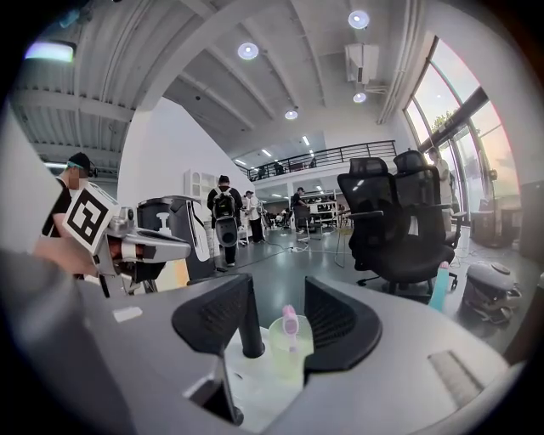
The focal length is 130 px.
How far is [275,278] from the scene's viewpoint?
143.9cm

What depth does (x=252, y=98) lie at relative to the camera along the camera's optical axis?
4313mm

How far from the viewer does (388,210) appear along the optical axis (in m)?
0.778

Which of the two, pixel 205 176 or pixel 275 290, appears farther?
pixel 205 176

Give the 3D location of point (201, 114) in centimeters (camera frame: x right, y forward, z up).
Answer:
(-324.4, 434.7, 442.3)

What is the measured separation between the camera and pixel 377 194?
813mm

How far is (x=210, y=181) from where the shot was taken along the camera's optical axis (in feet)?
9.393

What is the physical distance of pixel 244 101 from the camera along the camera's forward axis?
4.367m

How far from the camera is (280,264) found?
73.54 inches

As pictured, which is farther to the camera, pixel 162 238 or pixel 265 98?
pixel 265 98

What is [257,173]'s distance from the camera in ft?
22.682

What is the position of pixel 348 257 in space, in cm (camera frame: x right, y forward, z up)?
(113.7, 176.7, -67.6)

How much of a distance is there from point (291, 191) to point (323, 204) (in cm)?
159.4

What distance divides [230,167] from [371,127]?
6082mm

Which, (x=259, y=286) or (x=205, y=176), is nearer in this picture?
(x=259, y=286)

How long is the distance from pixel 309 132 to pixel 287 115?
1.708 meters

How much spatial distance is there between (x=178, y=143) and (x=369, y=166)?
131.54 inches
